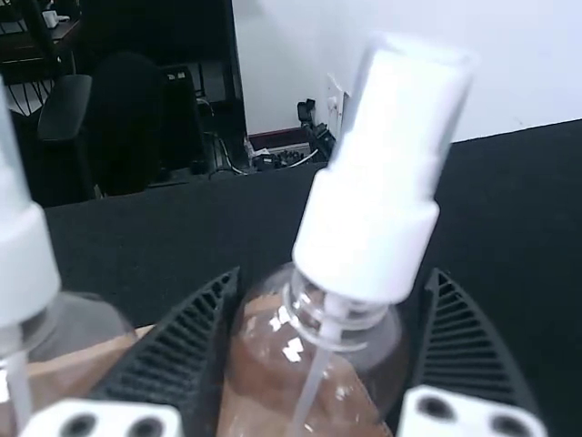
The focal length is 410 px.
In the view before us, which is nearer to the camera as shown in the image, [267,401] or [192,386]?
[192,386]

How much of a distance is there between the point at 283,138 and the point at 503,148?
137.1 centimetres

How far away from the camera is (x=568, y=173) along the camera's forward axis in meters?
0.29

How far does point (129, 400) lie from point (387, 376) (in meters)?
0.07

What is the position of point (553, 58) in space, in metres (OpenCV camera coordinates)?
(0.337, -0.196, 0.520)

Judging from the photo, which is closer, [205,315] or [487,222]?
[205,315]

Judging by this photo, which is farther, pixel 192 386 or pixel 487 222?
pixel 487 222

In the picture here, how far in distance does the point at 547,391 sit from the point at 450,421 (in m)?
0.14

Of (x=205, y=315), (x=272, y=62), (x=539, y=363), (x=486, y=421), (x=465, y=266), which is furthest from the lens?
(x=272, y=62)

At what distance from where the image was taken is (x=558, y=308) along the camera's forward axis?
0.21 m

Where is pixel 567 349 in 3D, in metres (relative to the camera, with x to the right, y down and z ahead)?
(0.132, 0.063, 0.194)

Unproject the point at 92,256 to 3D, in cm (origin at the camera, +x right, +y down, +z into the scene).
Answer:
(-11.8, 2.6, 25.3)

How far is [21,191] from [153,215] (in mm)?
190

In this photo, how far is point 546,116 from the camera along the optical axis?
554 millimetres

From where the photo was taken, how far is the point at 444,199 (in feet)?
0.92

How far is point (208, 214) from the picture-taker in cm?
27.7

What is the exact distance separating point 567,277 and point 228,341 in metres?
0.20

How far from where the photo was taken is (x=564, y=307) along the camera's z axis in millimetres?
211

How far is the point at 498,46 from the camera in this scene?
0.60 m

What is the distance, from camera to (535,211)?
0.874 ft

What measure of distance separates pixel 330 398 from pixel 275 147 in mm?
1580

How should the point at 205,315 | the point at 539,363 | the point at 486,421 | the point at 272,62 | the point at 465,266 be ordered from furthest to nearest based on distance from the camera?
the point at 272,62 → the point at 465,266 → the point at 539,363 → the point at 205,315 → the point at 486,421

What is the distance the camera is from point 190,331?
3.91 inches
